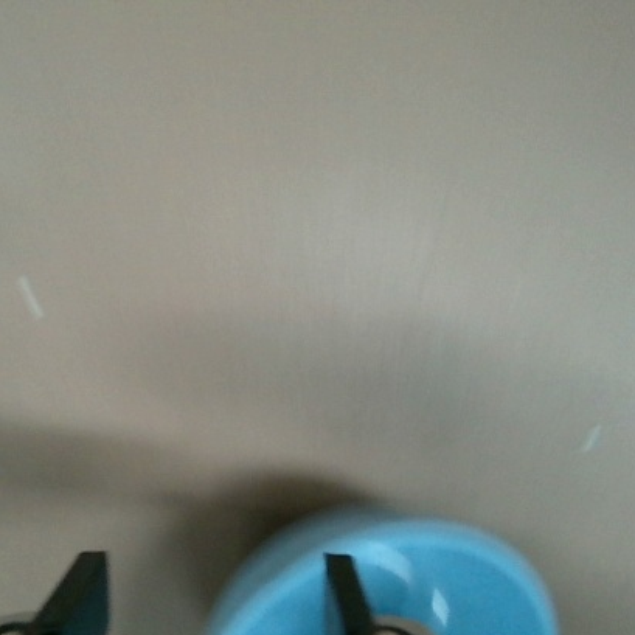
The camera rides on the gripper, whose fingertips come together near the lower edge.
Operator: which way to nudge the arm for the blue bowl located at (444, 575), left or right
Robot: right
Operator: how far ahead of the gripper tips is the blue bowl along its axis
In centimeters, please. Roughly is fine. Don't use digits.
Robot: six centimetres
